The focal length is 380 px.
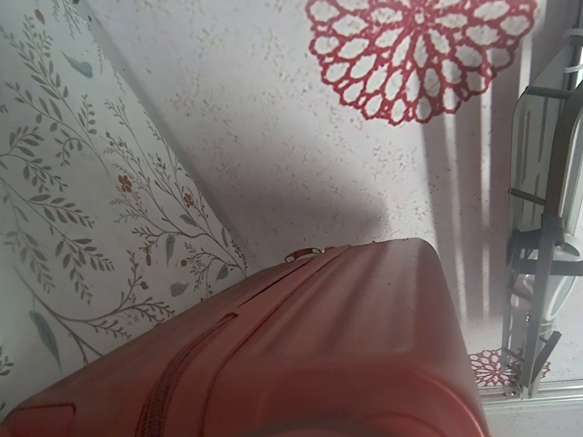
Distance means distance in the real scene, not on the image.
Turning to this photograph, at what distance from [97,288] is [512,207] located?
0.37 m

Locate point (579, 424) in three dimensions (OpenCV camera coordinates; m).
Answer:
(0.601, 0.404, 0.715)

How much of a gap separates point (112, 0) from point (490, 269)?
0.56 meters

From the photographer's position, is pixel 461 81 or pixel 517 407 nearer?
pixel 461 81

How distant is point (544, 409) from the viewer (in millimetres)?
759

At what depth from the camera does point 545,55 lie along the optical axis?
34.6 cm

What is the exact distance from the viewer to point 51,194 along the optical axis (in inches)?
10.66

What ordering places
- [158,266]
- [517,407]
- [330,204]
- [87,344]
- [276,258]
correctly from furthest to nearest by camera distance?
1. [517,407]
2. [276,258]
3. [330,204]
4. [158,266]
5. [87,344]

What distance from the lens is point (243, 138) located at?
0.45m

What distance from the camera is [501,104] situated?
0.38m

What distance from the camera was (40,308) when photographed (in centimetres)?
24.1

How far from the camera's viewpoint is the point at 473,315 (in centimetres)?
62.9

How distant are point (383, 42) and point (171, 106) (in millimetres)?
230

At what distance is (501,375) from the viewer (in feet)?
2.50

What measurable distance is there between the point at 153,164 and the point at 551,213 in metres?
0.37

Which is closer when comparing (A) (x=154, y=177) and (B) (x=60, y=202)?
(B) (x=60, y=202)

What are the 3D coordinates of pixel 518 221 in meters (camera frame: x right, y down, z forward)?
(0.223, 0.004, 0.357)

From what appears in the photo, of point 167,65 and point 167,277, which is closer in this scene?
point 167,277

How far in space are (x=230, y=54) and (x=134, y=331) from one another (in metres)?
0.26

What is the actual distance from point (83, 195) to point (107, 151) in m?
0.05

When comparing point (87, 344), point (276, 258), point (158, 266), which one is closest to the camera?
point (87, 344)

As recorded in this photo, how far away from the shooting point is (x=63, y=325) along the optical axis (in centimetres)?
25.2

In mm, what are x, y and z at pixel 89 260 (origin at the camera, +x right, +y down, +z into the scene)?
(-147, 30, 283)
